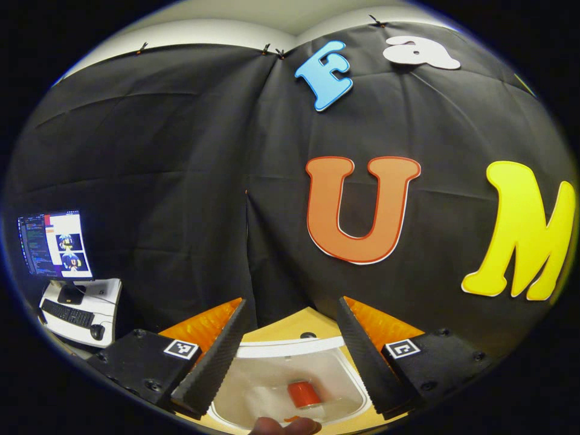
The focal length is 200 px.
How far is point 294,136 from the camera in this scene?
0.594 m

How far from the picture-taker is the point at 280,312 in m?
0.739

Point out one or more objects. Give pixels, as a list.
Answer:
- orange can (303, 393)

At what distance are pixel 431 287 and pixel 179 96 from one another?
1.037 meters

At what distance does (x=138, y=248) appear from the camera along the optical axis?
59.4cm

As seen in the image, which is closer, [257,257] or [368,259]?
[368,259]

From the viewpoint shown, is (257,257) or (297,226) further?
(257,257)

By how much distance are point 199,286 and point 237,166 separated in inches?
22.48

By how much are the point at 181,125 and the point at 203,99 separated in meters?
0.152

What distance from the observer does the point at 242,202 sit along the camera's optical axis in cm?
72.3

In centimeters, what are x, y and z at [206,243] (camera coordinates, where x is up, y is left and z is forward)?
(-11.2, 32.1, 68.9)

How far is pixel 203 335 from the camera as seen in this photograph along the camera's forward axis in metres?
0.080

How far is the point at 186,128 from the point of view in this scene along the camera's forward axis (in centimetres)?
57.8

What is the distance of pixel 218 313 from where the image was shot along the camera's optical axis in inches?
4.30

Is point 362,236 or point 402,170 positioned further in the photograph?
point 362,236

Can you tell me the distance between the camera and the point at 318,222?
0.542 meters

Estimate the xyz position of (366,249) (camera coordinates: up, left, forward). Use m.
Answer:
(-0.084, -0.180, 0.424)

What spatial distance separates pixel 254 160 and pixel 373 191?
0.463 m
